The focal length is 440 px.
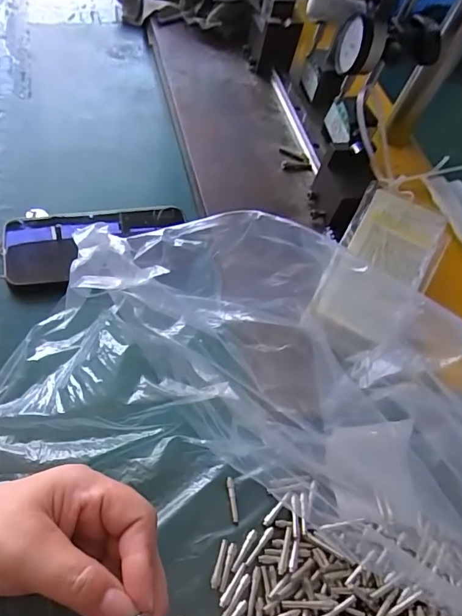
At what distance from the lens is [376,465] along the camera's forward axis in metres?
0.306

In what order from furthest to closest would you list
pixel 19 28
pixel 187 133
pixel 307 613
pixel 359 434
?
pixel 19 28 > pixel 187 133 > pixel 359 434 > pixel 307 613

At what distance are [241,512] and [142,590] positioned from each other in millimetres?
104

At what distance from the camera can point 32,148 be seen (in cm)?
45.8

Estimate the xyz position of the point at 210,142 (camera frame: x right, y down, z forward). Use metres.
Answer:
(-0.026, -0.162, 0.480)

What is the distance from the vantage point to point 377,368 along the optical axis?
287mm

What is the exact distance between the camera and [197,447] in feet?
0.982

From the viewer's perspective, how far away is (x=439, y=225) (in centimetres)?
39.7

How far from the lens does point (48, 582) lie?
0.172 m

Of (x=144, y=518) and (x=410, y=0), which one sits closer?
(x=144, y=518)

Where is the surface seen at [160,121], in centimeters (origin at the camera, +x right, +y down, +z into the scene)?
(-8.3, -19.9, 51.7)

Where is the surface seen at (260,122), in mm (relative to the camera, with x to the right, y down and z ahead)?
(24, -184, 499)

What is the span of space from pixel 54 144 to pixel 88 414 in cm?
32.7

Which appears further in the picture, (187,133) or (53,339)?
(187,133)

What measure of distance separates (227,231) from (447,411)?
186mm

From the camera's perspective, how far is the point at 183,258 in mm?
253

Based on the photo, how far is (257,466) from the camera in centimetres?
30.1

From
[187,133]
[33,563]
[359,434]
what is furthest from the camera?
[187,133]

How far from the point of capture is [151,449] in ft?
0.950

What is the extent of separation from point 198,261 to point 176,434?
0.124m

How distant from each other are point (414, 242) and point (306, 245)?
0.569 feet

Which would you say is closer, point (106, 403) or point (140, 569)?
point (140, 569)

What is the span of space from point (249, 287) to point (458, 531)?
0.210m
